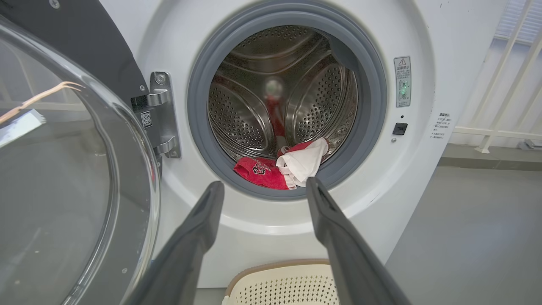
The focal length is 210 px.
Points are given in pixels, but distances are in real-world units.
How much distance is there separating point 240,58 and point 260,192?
36.4 centimetres

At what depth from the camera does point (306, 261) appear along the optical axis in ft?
1.487

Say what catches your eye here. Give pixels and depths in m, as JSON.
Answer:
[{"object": "door hinge bracket", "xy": [163, 115], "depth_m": 0.304}]

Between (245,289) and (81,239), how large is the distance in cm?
33.5

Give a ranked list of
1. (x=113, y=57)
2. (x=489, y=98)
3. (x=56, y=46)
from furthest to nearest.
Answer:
1. (x=489, y=98)
2. (x=113, y=57)
3. (x=56, y=46)

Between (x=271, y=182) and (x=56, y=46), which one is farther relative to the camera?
(x=271, y=182)

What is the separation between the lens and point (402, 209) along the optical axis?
16.27 inches

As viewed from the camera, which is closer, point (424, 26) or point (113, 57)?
point (113, 57)

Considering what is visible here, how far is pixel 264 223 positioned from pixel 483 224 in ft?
3.085

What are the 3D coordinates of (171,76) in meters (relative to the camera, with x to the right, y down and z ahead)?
(-0.136, -0.098, 0.290)

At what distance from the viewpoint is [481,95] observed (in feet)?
3.577

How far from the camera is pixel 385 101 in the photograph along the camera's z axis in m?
0.328

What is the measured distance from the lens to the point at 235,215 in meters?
0.412

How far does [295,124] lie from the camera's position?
65.3 cm

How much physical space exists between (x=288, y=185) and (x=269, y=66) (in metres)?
0.340

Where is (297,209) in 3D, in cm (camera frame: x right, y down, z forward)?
(5.8, 12.7, 41.9)

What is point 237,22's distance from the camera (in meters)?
0.263

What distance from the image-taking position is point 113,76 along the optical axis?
0.205 metres
